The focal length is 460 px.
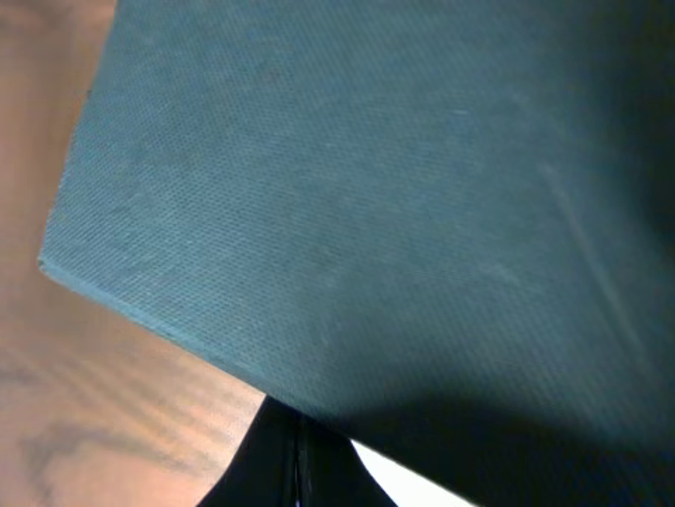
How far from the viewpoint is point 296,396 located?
3.03 inches

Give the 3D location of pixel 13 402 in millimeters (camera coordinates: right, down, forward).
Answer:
(-161, 74, 210)

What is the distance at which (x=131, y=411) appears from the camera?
7.15 inches

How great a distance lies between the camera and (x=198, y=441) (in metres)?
0.168

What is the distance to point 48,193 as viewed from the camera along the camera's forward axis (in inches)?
8.56

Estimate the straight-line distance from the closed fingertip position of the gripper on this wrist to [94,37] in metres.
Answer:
0.221

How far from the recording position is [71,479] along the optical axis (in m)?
0.190

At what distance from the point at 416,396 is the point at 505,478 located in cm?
1.7

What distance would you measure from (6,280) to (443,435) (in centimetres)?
24.2

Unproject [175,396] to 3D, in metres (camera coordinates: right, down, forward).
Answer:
(-0.064, 0.056, 0.174)

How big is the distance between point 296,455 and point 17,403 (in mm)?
211

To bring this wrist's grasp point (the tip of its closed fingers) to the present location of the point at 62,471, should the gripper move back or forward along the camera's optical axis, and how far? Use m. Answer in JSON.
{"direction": "forward", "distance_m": 0.098}

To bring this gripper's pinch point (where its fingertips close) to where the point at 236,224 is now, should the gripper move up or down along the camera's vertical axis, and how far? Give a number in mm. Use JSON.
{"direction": "up", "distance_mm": 40}

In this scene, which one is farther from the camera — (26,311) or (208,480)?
(26,311)

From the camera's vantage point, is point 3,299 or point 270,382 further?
point 3,299

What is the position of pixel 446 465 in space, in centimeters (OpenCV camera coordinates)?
(1.7, 3.3, 7.3)

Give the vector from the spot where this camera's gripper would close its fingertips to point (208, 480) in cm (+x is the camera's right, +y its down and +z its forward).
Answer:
(-3.7, 5.0, 7.0)

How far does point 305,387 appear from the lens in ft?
0.252

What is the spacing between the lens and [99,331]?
0.193m

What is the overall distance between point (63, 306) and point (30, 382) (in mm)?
43

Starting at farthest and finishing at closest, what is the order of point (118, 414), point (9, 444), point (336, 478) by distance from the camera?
point (9, 444) > point (118, 414) > point (336, 478)

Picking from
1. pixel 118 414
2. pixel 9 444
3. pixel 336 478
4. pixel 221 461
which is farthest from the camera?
pixel 9 444

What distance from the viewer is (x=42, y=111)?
227 mm

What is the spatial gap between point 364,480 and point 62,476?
0.640ft

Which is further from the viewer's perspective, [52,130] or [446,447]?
[52,130]

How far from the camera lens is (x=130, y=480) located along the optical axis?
17.8cm
